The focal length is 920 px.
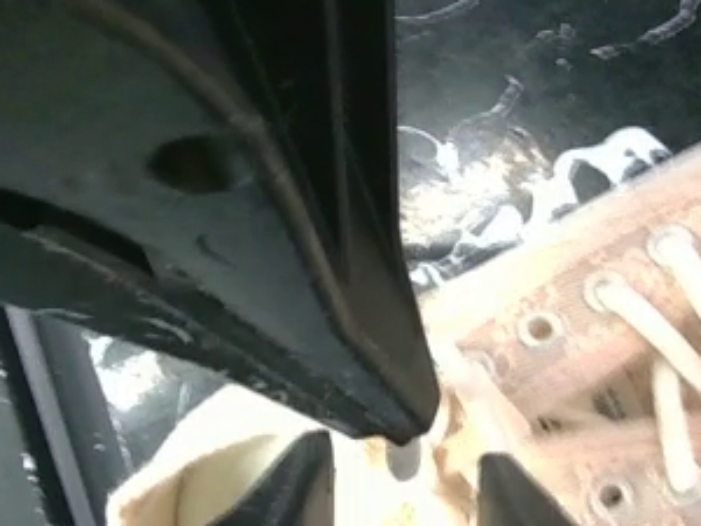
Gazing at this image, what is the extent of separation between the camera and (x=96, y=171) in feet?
0.239

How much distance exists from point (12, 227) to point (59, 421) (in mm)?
276

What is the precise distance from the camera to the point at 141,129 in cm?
6.8

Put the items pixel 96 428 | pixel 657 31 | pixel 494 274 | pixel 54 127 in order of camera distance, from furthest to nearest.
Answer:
pixel 96 428 > pixel 657 31 > pixel 494 274 > pixel 54 127

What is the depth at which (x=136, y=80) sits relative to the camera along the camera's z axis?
0.197 feet

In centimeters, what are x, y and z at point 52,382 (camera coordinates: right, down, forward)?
(-10.9, 4.4, 34.1)

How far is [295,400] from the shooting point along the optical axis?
4.87 inches

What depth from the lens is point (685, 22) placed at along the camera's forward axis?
0.234 m

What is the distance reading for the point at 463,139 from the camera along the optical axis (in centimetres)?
26.2

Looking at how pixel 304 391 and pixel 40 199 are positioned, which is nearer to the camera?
pixel 40 199

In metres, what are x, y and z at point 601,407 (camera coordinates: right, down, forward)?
(0.051, 0.029, 0.181)

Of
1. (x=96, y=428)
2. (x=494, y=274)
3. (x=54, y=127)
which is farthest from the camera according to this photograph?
(x=96, y=428)

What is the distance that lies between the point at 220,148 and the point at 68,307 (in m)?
0.033

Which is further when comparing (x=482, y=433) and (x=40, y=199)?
(x=482, y=433)

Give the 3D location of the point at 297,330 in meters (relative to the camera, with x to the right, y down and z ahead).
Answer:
(-0.006, 0.008, 0.106)

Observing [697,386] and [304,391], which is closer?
[304,391]

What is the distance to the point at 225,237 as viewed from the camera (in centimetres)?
8.9

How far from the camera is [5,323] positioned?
352 millimetres

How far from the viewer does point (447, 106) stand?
26.5 cm

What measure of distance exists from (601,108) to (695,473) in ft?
0.361

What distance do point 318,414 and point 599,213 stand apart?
0.090m

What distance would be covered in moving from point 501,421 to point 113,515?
0.092m

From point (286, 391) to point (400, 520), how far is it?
77 mm
